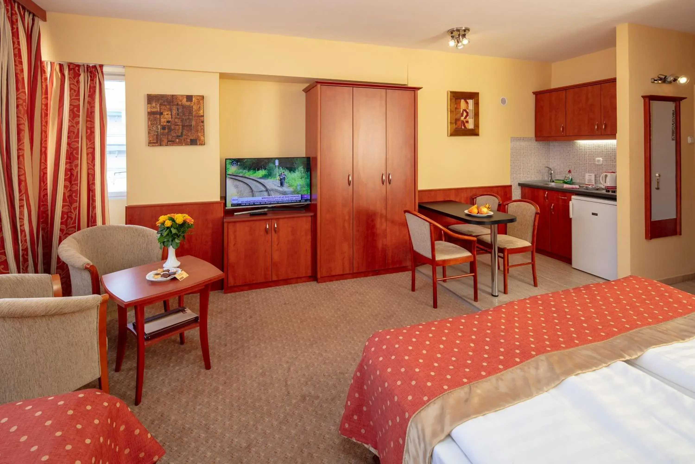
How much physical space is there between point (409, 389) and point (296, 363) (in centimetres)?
149

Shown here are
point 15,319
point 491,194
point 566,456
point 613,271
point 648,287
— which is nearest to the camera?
point 566,456

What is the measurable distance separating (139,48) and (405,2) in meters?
2.40

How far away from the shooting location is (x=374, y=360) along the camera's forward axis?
1738 mm

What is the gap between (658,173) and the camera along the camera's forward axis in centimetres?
418

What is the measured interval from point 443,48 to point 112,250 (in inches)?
158

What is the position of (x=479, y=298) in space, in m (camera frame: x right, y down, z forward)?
(1.23, 0.62, 3.98)

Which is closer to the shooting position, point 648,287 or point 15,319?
point 15,319

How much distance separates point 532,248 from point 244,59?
341cm

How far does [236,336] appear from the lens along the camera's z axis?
3250 mm

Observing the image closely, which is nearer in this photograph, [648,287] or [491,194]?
[648,287]

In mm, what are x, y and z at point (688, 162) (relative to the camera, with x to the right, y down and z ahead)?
(3493, -711, 4375)

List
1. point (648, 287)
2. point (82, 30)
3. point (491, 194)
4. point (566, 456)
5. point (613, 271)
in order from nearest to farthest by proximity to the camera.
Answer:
point (566, 456), point (648, 287), point (82, 30), point (613, 271), point (491, 194)

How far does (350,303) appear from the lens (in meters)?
3.93

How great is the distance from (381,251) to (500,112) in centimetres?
248

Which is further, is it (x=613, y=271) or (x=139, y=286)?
(x=613, y=271)

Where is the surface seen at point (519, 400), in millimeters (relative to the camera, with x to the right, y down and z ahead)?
(566, 553, 1403)

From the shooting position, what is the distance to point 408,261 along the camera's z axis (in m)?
4.89

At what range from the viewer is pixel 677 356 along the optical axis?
1599 millimetres

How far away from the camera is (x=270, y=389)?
2.53m

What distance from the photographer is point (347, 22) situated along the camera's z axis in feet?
12.9

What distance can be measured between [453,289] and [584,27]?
113 inches

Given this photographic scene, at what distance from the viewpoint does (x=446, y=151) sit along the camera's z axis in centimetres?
527
